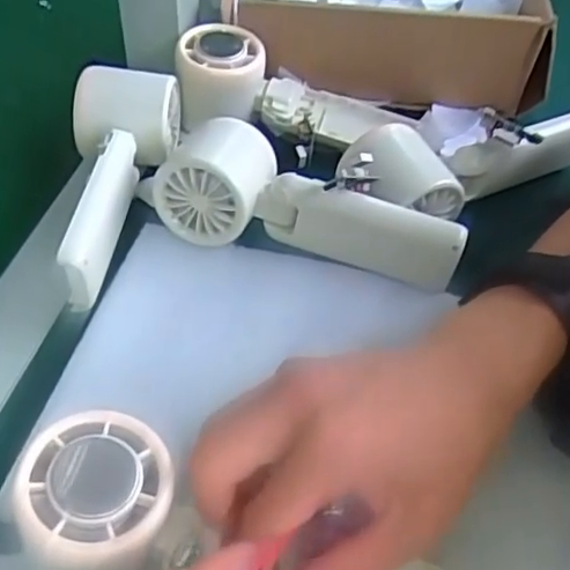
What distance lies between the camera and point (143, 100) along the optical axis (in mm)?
417

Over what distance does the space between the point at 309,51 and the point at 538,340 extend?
0.847 ft

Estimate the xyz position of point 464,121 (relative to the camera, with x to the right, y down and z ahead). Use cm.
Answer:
(12.4, -11.3, 48.3)

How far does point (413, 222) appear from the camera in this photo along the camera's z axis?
36.7cm

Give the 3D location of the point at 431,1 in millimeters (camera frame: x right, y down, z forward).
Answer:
(111, -213, 527)

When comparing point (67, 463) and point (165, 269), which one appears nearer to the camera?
point (67, 463)

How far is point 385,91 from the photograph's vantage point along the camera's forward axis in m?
0.492

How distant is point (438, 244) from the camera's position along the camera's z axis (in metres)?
0.365

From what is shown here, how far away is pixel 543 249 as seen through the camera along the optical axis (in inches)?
14.04

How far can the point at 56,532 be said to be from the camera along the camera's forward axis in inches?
9.25

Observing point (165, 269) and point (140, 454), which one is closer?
point (140, 454)

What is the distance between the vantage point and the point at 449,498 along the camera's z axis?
0.254 metres

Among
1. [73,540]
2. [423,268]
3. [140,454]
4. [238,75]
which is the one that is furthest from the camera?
[238,75]

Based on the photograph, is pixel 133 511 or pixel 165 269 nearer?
pixel 133 511

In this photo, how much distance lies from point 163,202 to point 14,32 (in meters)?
0.290

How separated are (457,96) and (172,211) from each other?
0.230m

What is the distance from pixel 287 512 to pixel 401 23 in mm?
330

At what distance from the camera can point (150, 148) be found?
1.371ft

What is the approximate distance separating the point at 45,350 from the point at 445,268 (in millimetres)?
209

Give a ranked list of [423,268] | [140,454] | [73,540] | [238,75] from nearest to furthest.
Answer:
[73,540] < [140,454] < [423,268] < [238,75]

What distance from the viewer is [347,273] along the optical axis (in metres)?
0.381

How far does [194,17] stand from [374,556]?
0.351 meters

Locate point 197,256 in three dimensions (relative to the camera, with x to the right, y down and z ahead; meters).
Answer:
(-0.049, -0.016, 0.388)
